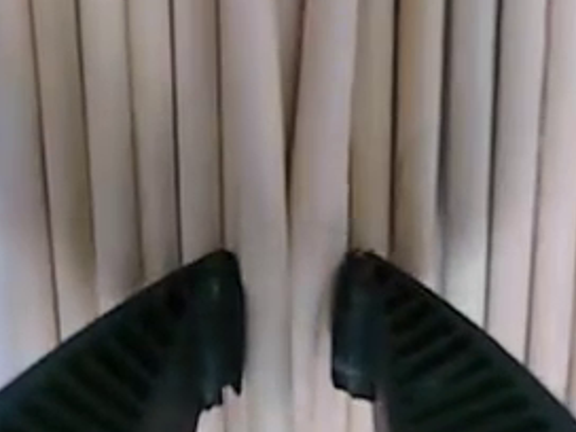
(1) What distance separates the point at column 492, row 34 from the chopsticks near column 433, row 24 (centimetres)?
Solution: about 1.0 cm
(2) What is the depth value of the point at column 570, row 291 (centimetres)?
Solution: about 14.8 cm
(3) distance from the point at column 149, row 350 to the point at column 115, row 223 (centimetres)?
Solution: about 2.4 cm
